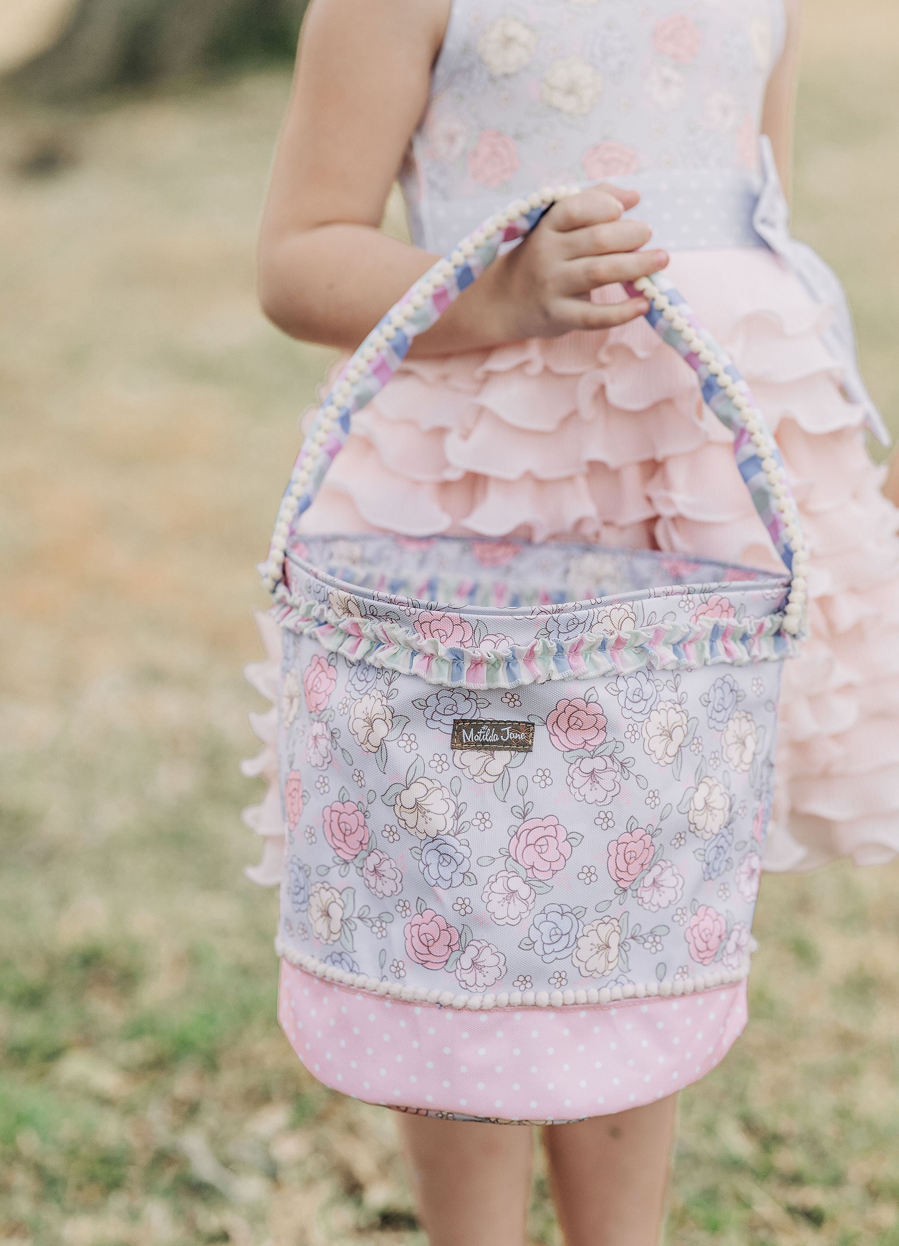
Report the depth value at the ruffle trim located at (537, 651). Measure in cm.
89.0 cm
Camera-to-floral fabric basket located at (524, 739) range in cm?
90.5 cm
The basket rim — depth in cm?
88.7 cm
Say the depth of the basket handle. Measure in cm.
96.2 cm
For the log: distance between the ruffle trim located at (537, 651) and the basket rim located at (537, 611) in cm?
1.8 cm
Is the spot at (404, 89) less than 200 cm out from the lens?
yes
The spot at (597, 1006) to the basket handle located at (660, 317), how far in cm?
32.5 cm
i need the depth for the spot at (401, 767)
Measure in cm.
90.6 cm
